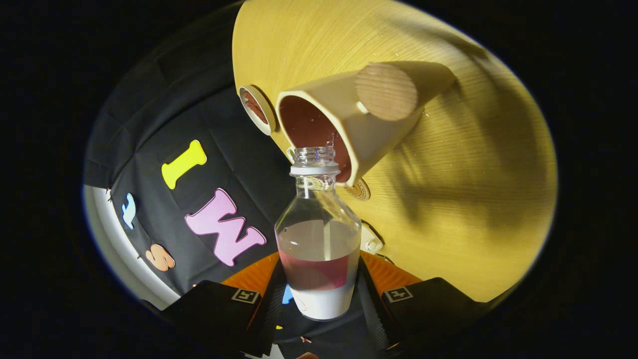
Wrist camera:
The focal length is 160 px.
the small round disc at (x=359, y=190) z-depth: 36.8 cm
camera range to the surface at (x=406, y=225): 32.1 cm
viewer distance to the surface at (x=332, y=189): 10.7 cm
the surface at (x=426, y=273) vs the surface at (x=288, y=109) closest: The surface at (x=288, y=109)
d(the surface at (x=426, y=273), the small round disc at (x=359, y=190)): 38.6 cm
the surface at (x=199, y=179) observed depth: 59.9 cm
the surface at (x=259, y=86) distance to camera: 34.6 cm
the surface at (x=288, y=109) / the surface at (x=406, y=225) distance: 34.4 cm
